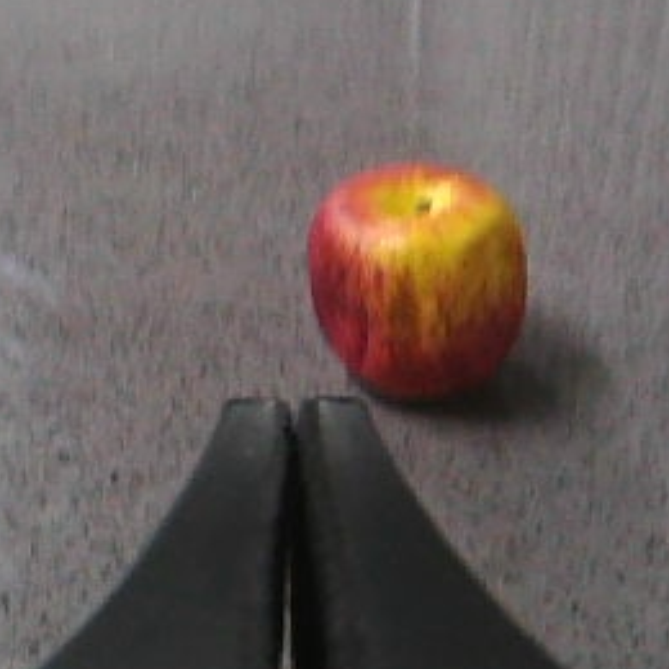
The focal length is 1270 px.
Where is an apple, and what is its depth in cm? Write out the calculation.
Location: (415, 245)
Edge pixels: (418, 163), (418, 397)
Apparent span = 397 - 163 = 234 px
True span ≈ 7.9 cm
Depth = focal length * true span / apparent span = 1270 * 7.9 / 234 = 42.9 cm
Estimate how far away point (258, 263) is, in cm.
49.9
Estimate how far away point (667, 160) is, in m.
0.58
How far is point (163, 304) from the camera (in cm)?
47.4
